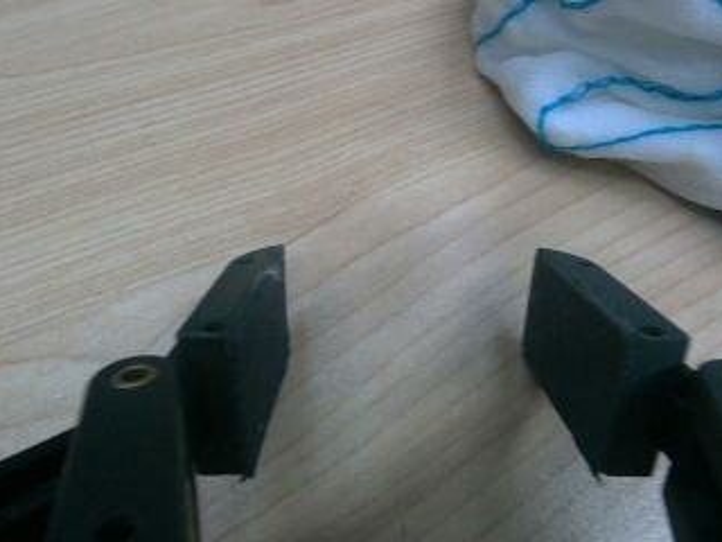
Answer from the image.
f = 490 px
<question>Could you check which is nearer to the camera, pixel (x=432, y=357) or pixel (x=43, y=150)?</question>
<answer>pixel (x=432, y=357)</answer>
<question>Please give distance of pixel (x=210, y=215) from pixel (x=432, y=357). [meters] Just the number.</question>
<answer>0.065</answer>
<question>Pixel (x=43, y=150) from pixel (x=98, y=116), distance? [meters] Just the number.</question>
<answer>0.017</answer>
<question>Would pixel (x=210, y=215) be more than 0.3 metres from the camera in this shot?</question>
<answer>no</answer>
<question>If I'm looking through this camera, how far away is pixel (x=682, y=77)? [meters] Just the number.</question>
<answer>0.108</answer>
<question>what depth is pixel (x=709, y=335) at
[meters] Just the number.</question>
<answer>0.108</answer>
